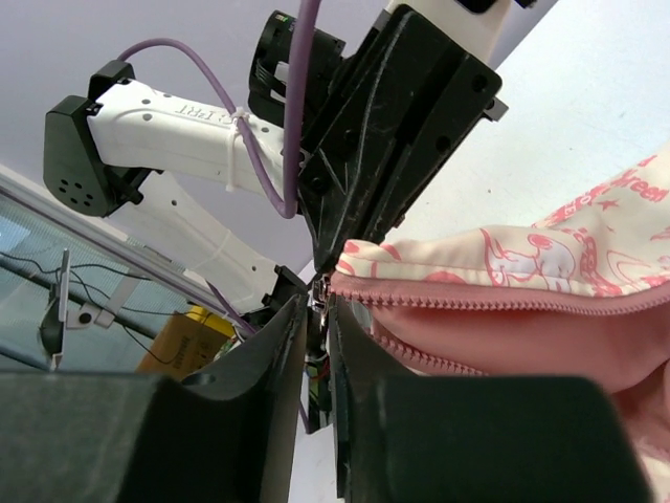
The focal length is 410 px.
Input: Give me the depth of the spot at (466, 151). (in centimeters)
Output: Looks like 61.0 centimeters.
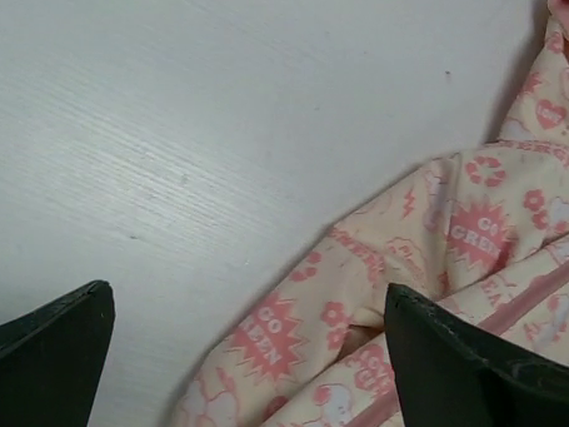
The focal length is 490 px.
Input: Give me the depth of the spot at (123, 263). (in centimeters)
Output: Looks like 31.3 centimeters.
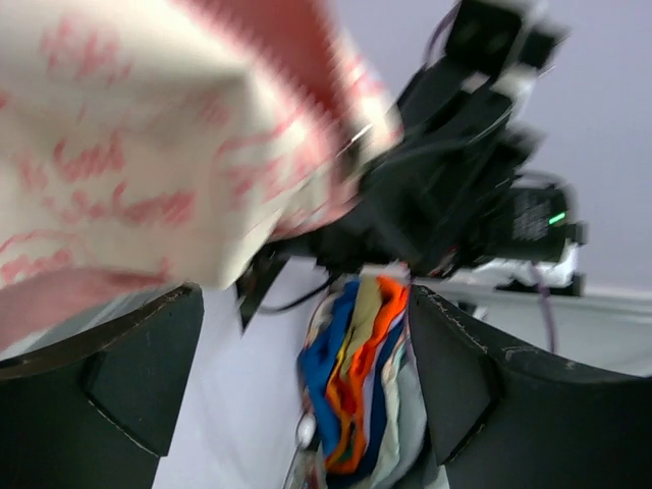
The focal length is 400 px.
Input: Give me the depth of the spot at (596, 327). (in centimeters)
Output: Looks like 81.1 centimeters.
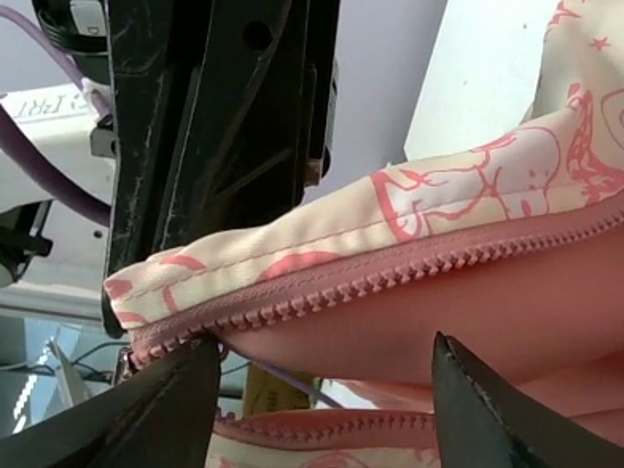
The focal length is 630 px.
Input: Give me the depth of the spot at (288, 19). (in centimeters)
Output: Looks like 18.4 centimeters.
